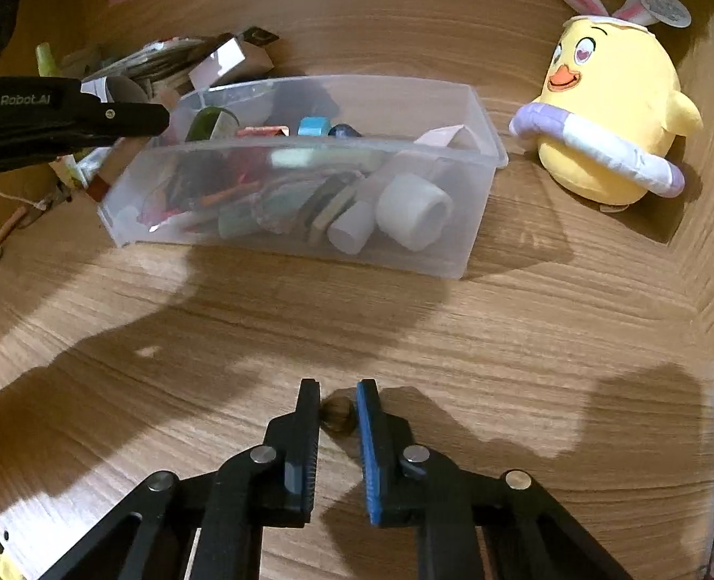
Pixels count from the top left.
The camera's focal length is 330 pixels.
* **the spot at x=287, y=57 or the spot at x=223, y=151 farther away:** the spot at x=287, y=57
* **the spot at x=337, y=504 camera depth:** 10.0 centimetres
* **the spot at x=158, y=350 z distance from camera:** 14.7 centimetres
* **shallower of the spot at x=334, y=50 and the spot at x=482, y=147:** the spot at x=482, y=147
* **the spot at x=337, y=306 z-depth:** 16.5 centimetres
